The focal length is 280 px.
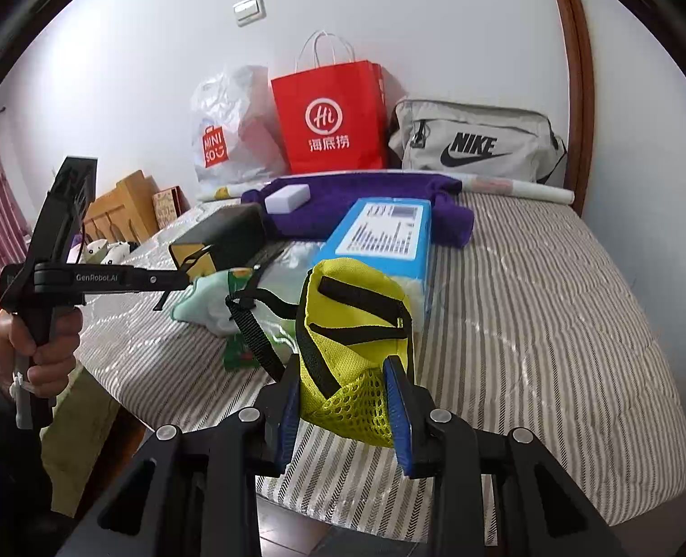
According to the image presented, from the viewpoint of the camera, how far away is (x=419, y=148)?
502mm

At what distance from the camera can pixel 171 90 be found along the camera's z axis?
644mm

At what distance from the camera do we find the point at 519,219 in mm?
376

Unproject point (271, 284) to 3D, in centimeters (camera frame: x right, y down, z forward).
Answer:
(-6.6, 0.5, 24.9)

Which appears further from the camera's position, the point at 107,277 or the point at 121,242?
the point at 121,242

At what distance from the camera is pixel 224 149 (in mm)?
575

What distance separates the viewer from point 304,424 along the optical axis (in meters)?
0.17

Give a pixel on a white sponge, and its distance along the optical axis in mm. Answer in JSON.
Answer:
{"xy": [287, 196], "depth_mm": 459}

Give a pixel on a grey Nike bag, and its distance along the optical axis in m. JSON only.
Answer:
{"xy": [474, 142], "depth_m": 0.449}

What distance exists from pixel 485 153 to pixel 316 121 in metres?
0.36

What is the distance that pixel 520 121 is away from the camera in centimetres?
41.1

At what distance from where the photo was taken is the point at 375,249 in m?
0.22

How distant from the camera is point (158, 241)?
0.52 m

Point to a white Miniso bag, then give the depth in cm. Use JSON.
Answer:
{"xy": [226, 133], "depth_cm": 55.2}

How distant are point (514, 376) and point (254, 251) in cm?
34.0

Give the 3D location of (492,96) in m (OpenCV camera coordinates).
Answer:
(0.348, -0.435, 0.482)

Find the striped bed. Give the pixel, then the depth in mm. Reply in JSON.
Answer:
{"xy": [542, 323], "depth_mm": 207}

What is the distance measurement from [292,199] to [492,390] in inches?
16.46

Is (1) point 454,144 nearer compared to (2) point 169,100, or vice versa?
(1) point 454,144

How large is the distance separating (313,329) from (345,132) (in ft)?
1.78

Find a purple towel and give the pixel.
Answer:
(352, 201)

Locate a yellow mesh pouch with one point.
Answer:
[352,323]

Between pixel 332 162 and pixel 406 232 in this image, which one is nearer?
pixel 406 232
